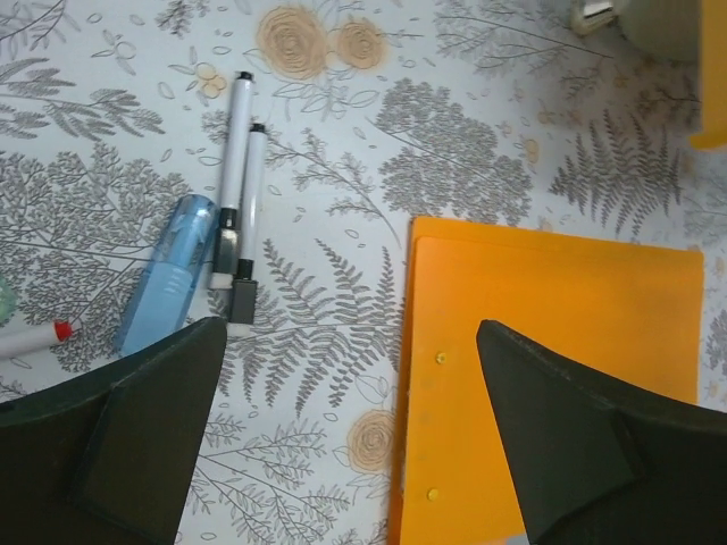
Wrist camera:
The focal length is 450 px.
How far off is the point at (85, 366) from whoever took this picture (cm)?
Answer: About 21.1 cm.
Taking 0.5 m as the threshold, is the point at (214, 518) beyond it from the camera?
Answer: No.
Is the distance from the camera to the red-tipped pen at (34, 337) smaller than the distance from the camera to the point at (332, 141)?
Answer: Yes.
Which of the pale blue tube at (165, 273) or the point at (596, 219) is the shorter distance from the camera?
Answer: The pale blue tube at (165, 273).
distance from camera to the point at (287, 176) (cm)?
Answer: About 24.6 cm.
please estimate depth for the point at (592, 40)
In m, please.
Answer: About 0.334 m.
